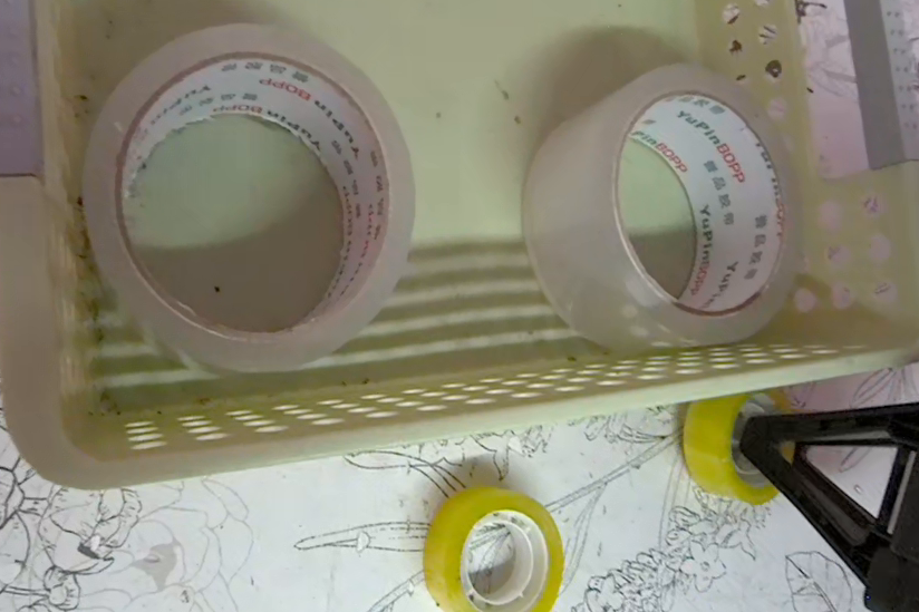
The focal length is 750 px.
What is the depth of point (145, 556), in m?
0.24
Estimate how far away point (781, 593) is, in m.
0.33
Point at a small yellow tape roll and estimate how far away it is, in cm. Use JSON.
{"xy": [503, 611], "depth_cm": 26.6}
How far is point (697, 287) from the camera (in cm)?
31.2
